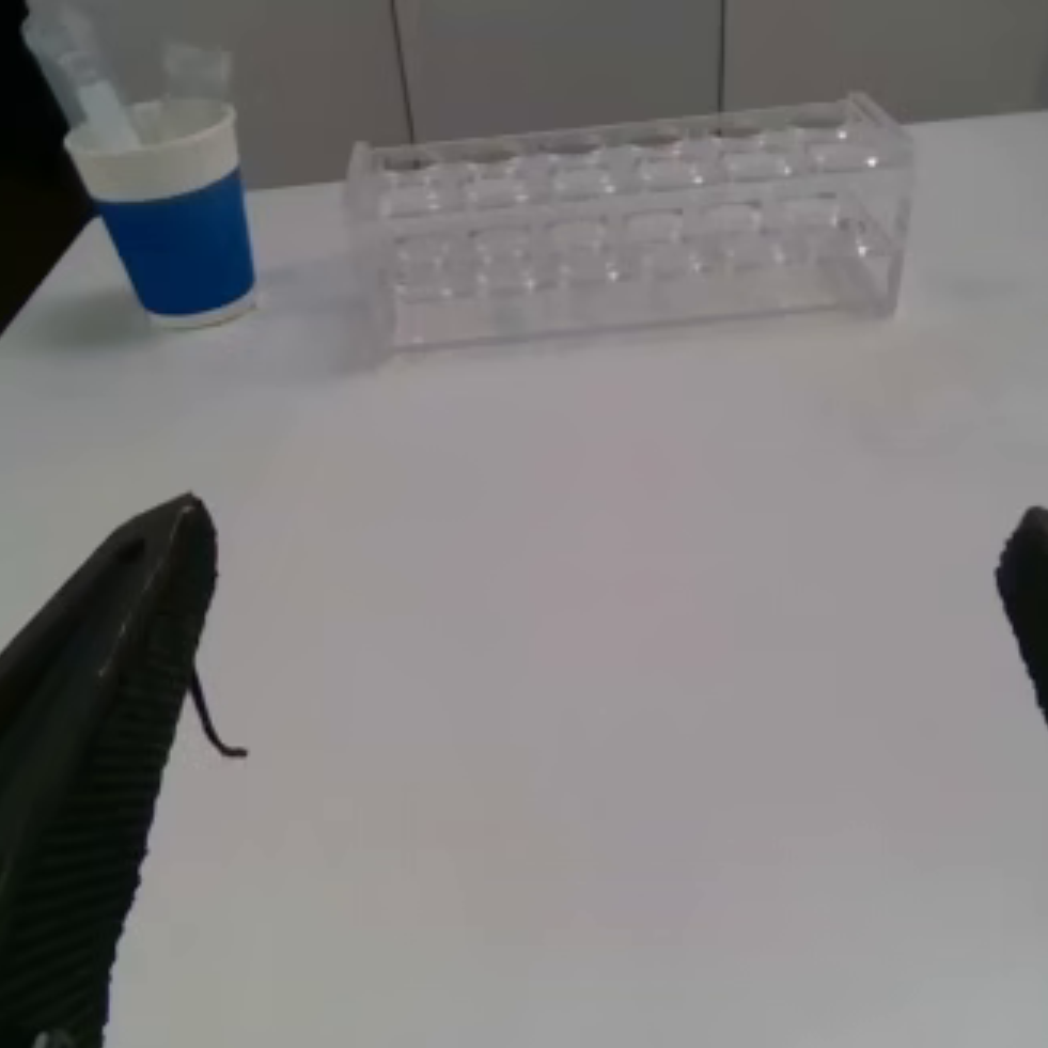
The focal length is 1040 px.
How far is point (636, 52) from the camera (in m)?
1.267
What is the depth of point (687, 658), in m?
0.312
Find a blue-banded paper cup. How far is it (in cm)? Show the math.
Location: (161, 187)
Edges: (146, 107), (176, 326)
Apparent span = sqrt((176 - 146)^2 + (326 - 107)^2) = 221 px
True span: about 10.0 cm
Depth = focal length * true span / apparent span = 1040 * 10.0 / 221 = 47.1 cm
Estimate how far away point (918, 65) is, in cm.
114.1
